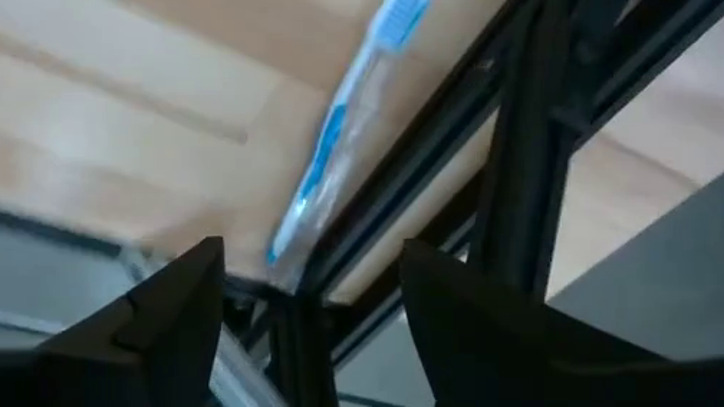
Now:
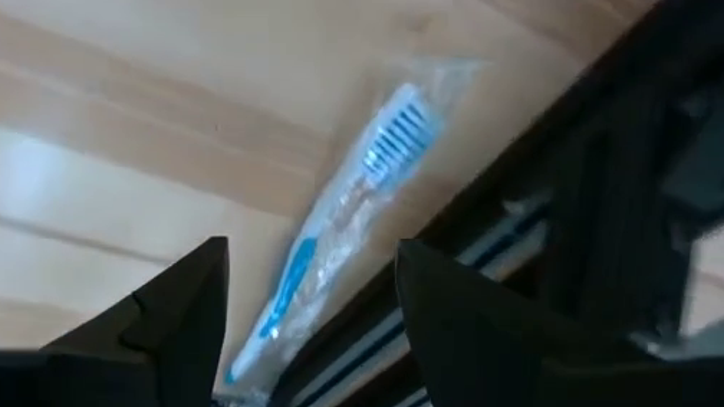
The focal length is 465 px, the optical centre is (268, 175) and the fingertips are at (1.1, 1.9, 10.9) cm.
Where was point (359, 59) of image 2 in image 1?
out of view
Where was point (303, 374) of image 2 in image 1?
[331, 246]
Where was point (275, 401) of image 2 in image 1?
[306, 279]
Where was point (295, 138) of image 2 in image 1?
[331, 18]
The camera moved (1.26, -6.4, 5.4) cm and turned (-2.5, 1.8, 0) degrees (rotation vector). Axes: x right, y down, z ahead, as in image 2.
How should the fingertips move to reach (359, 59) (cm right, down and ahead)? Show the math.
Match in image 1: out of view, so can't triangulate
Depth by eye: about 12.0 cm
Right of the camera = (x - centre x) * depth / focal length = (359 - 268) * 12.0 / 465 = 2.3 cm
Down from the camera = (y - centre y) * depth / focal length = (59 - 175) * 12.0 / 465 = -3.0 cm
From the fingertips = (right, down, depth) - fingertips = (2.3, -3.0, 12.0) - (1.1, 1.9, 10.9) = (1.2, -4.9, 1.1) cm
Would the fingertips close on that exact spot? no
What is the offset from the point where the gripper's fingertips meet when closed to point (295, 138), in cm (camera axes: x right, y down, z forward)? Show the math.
Match in image 1: (331, 18)
Lens distortion: small
Corrected for the turn = (331, 18) rotated by (2.5, -1.8, 0) degrees = (317, -4)
Shift in y = -4 - 138 = -142 px
Pixels from centre = -4 - 175 = -179 px
Depth = (focal length * move down - pixels from centre * move ahead) / shift = (465 * (-6.4) - (-179) * 5.4) / (-142) = (-2976 - (-966.6)) / (-142) = -2009.4 / (-142) = 14.2 cm
Right of the camera = (x - centre x) * depth / focal length = (295 - 268) * 14.2 / 465 = 0.8 cm
Down from the camera = (y - centre y) * depth / focal length = (138 - 175) * 14.2 / 465 = -1.1 cm
From the fingertips = (right, down, depth) - fingertips = (0.8, -1.1, 14.2) - (1.1, 1.9, 10.9) = (-0.3, -3.0, 3.3) cm
Would the fingertips close on that exact spot? no
